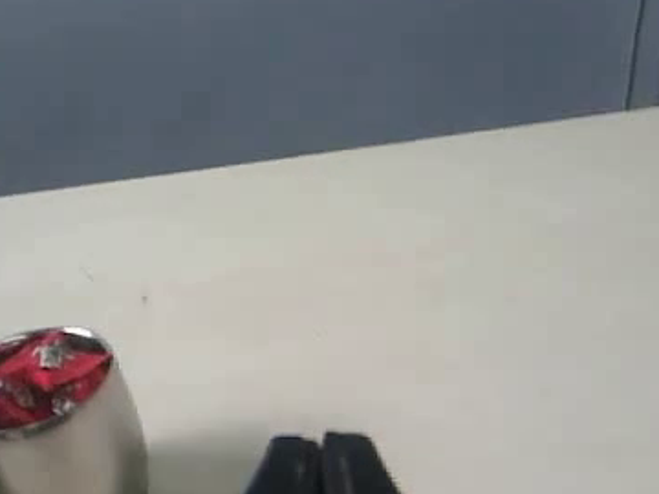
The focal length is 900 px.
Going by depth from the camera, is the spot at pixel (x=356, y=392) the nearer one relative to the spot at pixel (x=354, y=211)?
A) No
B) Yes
B
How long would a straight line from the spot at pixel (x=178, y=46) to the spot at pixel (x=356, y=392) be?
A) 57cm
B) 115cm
A
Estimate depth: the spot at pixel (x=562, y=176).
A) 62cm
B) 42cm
A
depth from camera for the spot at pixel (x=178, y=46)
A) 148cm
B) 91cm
B
